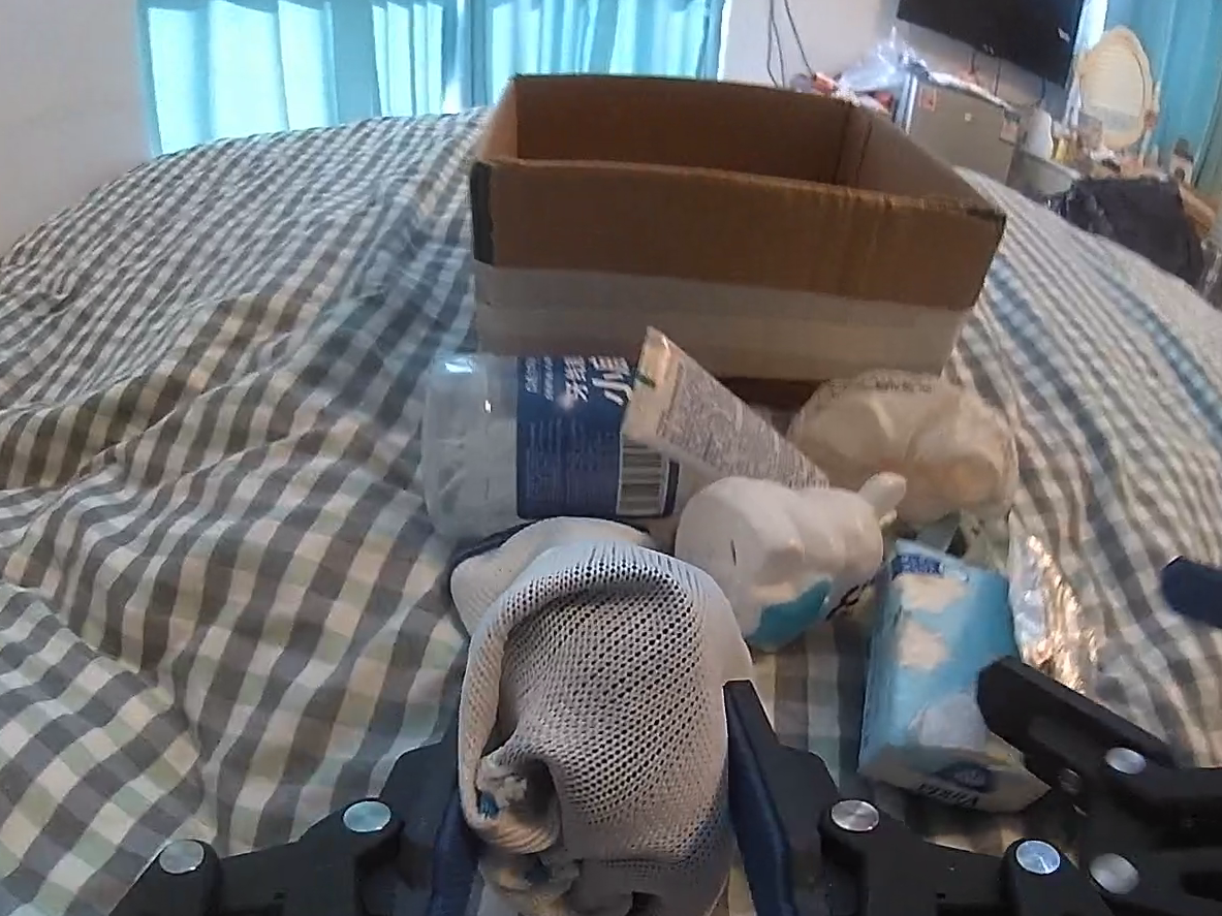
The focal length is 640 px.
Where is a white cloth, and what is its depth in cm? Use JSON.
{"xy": [605, 651], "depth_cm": 8.9}
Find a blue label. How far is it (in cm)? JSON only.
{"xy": [576, 465], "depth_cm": 19.1}
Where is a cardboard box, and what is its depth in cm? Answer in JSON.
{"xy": [783, 231], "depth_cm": 20.9}
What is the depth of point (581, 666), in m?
0.089
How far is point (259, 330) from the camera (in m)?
0.283
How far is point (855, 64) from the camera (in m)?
1.595
